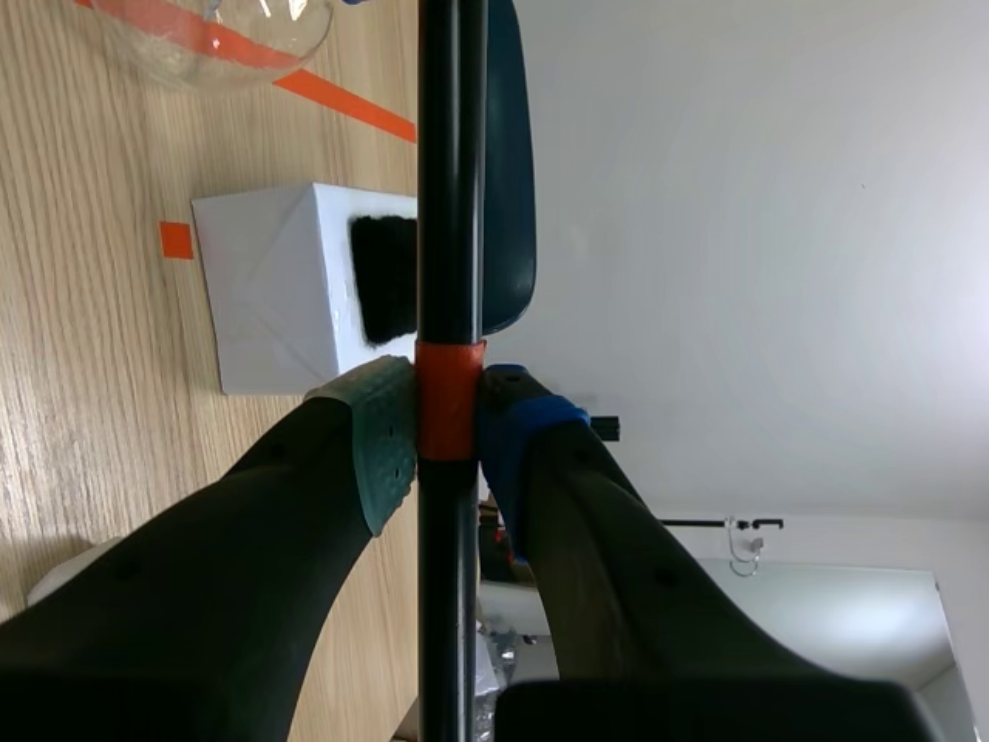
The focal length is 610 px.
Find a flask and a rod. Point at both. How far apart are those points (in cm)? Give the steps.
Flask: at (203, 37), depth ~ 28.1 cm
Rod: at (452, 186), depth ~ 11.0 cm
Difference in the image plane ~ 18.0 cm
Depth difference = 28.1 - 11.0 = 17.1 cm
Total distance = sqrt(difference in the image plane**2 + depth difference**2) = sqrt(18.0**2 + 17.1**2) = 24.8 cm
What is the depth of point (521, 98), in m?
0.72
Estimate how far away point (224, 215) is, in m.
0.33
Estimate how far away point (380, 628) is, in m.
0.51
